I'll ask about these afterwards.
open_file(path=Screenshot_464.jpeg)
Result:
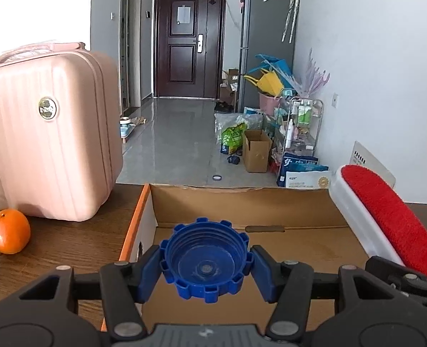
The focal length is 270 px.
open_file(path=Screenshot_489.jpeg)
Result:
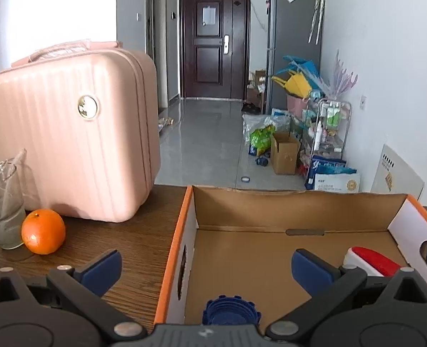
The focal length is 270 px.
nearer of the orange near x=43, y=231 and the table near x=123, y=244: The orange.
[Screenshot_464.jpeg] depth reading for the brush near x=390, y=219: 0.15 m.
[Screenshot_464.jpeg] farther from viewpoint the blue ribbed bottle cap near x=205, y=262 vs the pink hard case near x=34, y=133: The pink hard case.
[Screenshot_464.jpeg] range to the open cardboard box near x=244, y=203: 0.35 m.
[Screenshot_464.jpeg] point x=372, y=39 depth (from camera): 1.05 m.
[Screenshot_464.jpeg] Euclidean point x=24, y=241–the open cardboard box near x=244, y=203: 0.30 m.
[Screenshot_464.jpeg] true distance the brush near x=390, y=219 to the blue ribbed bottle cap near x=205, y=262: 0.13 m.
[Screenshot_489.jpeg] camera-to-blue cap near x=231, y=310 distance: 0.23 m.
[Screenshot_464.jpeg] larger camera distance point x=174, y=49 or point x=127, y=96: Point x=174, y=49.
